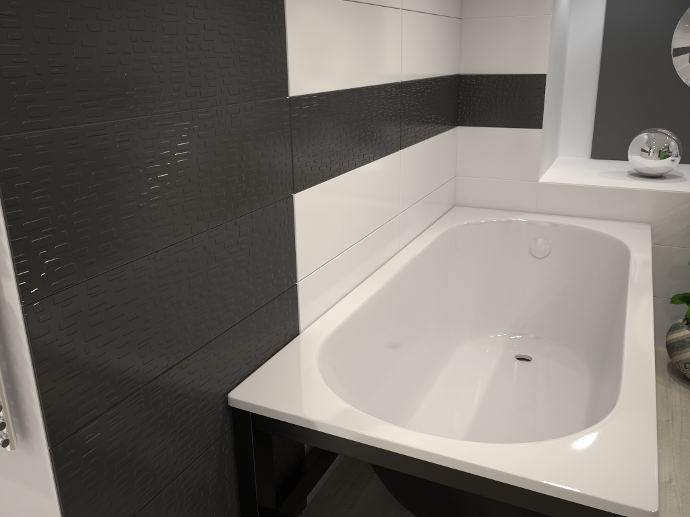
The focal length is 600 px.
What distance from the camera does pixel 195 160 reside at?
1350 mm

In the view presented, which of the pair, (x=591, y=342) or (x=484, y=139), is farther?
(x=484, y=139)

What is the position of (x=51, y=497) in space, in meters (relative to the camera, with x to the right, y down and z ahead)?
(-0.55, 0.49, 1.12)

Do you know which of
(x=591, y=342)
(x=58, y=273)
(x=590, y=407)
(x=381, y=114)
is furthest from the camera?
(x=591, y=342)

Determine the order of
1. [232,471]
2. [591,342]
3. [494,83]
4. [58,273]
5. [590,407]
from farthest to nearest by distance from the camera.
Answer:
[494,83] → [591,342] → [590,407] → [232,471] → [58,273]

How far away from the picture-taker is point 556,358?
9.87 ft

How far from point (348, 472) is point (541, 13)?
2332 millimetres

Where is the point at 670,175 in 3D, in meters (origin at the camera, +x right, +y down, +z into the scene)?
(1.79, -0.35, 3.29)

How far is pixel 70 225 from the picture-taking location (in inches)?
41.9

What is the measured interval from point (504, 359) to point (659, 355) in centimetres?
83

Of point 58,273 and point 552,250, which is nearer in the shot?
point 58,273

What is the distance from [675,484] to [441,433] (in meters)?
0.85

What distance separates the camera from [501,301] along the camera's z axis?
3220 mm

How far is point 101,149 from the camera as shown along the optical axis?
1108 mm

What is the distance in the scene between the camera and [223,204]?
57.5 inches

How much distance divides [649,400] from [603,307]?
1441 millimetres

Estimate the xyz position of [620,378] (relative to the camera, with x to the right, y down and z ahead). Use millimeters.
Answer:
(744, 378, 1615)

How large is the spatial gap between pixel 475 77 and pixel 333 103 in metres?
1.52

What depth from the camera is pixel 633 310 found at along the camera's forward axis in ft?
6.59

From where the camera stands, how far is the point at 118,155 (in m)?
1.14

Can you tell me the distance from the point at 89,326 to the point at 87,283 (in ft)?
0.28

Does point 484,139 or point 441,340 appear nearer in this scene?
point 441,340

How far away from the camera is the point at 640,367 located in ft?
5.40
